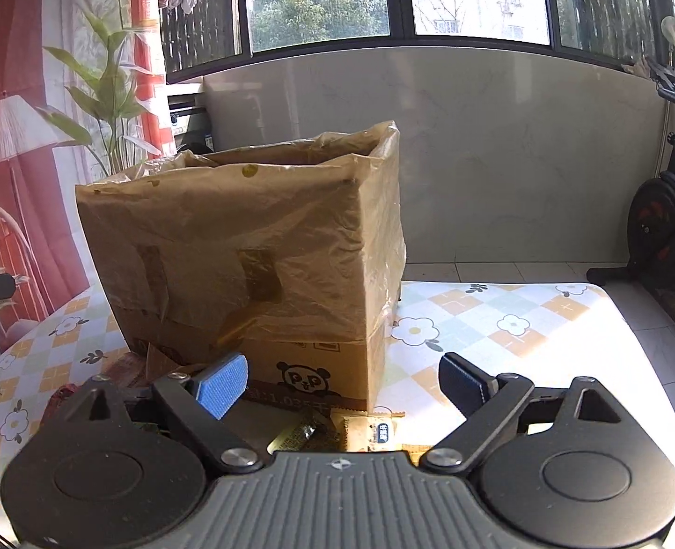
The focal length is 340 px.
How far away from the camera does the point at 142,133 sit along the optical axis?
2.385 feet

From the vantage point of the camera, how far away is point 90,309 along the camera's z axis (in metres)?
0.51

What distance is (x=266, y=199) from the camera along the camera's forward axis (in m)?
0.21

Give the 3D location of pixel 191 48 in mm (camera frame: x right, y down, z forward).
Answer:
(-769, -1180, 1442)

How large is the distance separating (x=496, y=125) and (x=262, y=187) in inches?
54.84

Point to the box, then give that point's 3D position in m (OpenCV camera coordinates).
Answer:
[250,262], at (-0.059, -0.008, 0.234)

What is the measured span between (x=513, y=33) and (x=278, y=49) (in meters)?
1.09

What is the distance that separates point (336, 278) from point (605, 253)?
5.901 ft

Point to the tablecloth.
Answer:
[531,327]

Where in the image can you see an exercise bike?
(671, 233)

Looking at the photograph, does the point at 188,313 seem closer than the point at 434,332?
Yes

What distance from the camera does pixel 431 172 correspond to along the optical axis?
1407 millimetres

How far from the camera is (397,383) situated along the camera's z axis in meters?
0.33

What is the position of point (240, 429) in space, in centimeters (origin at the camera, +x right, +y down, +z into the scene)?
(-8.9, 14.3, 29.2)

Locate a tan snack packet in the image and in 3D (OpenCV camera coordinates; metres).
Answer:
(377,431), at (0.030, 0.119, 0.246)

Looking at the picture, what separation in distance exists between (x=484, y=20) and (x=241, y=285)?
163.7 centimetres

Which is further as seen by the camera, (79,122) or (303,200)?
(79,122)

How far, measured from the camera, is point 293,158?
39.2 cm

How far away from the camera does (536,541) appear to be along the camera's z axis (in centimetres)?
3.4

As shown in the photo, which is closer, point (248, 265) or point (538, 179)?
point (248, 265)

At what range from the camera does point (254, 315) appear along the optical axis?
0.24 m
